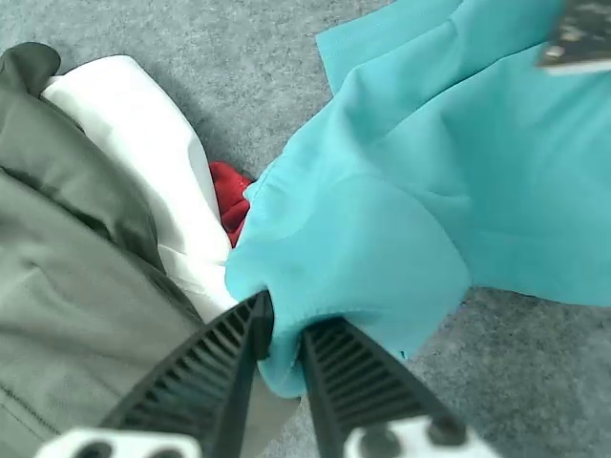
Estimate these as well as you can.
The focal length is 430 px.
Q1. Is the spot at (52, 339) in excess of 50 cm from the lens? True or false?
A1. False

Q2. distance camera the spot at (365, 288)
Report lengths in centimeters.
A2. 12.9 cm or so.

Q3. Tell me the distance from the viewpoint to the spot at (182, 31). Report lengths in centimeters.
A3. That's 30.7 cm.

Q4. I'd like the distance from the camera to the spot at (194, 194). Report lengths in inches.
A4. Depth: 9.7 in.

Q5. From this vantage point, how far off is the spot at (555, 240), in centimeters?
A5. Roughly 21.8 cm from the viewpoint.

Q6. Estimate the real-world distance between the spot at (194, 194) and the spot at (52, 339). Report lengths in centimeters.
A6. Somewhere around 10.9 cm.

